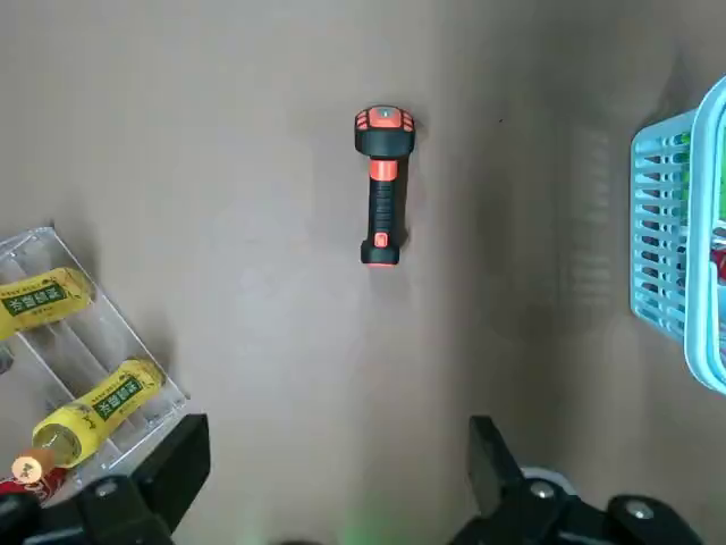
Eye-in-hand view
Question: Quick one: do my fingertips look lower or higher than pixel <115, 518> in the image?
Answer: higher

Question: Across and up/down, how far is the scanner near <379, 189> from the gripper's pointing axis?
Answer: right: 1.9 centimeters, then up: 10.9 centimeters

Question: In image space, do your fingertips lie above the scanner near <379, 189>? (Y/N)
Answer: N

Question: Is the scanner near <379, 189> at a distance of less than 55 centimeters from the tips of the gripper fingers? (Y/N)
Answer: Y

